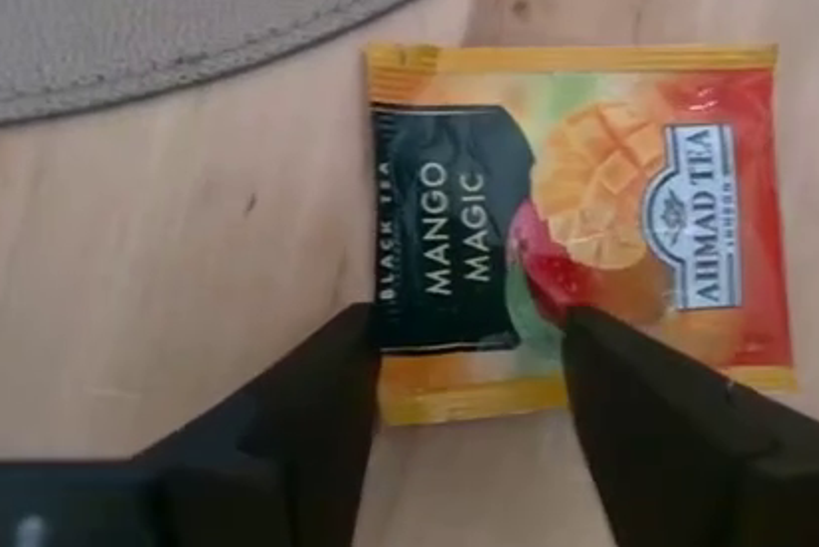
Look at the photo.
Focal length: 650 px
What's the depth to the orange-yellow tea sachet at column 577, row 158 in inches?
About 4 in

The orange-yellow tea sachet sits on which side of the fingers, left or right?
Right

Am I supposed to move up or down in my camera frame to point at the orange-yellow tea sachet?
Up

